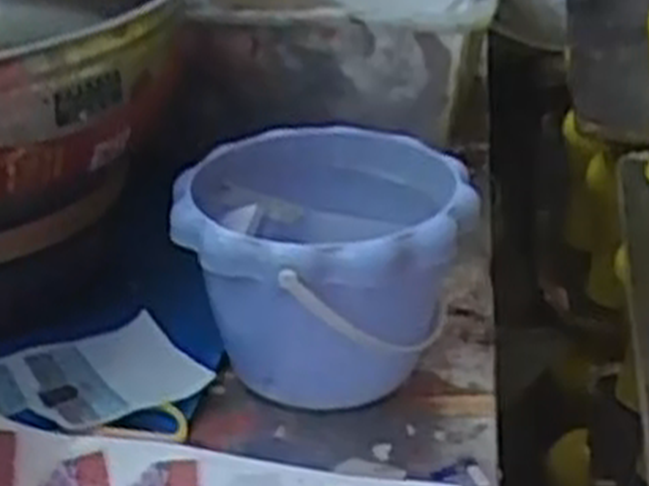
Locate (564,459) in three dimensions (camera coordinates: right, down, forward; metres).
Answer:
(0.253, 0.232, 1.290)

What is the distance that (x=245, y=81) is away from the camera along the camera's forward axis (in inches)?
33.52

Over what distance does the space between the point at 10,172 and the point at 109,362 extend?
0.135 m

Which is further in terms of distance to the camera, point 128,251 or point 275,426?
point 128,251

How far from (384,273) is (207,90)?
30.4 centimetres

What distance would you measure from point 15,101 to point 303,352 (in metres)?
0.194

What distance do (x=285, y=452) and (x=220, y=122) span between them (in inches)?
12.68

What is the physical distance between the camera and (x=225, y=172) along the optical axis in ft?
2.227

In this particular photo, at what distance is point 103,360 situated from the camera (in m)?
0.672

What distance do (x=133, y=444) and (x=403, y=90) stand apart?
16.01 inches

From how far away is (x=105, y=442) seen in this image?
592mm

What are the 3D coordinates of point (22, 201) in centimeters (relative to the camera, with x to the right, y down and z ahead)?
(-16.1, -2.3, 61.6)

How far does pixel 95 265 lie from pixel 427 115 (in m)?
0.319

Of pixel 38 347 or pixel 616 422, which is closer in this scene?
pixel 38 347

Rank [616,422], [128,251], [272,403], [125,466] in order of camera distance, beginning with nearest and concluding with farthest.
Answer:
[125,466]
[272,403]
[128,251]
[616,422]

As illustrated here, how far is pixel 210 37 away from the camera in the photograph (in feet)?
2.704

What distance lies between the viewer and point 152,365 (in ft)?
2.151

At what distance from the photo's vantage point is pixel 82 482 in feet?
1.878

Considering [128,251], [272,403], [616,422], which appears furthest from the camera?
[616,422]

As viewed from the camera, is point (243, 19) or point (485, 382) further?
point (243, 19)

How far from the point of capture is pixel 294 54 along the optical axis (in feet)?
2.793

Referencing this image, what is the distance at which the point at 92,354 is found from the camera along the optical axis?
68.0 cm

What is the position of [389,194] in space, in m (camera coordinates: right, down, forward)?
(0.037, -0.028, 0.701)
